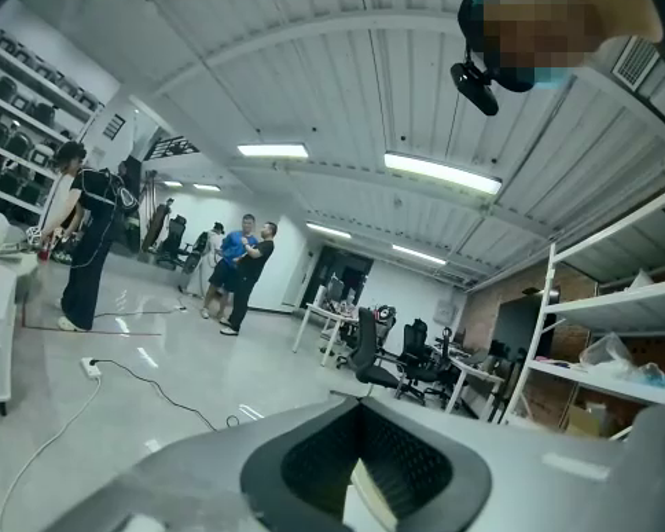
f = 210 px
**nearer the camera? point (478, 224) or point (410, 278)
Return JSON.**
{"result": "point (478, 224)"}

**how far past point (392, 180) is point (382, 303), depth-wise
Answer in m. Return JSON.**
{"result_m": 1.33}

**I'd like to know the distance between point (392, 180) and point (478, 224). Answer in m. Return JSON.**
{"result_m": 1.44}

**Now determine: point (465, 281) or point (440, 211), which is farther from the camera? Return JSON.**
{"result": "point (465, 281)"}

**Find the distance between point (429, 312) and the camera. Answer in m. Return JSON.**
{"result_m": 3.80}

